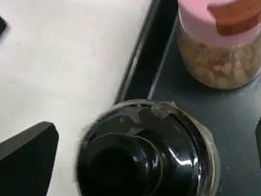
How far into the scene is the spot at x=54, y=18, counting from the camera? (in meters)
0.300 meters

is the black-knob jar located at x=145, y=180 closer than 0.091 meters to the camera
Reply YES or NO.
NO

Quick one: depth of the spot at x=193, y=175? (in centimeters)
14.6 centimeters

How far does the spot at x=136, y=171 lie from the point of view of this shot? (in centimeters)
12.6 centimeters

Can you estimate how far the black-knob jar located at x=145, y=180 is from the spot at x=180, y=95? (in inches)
5.6 inches

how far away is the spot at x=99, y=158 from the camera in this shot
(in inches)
5.2 inches

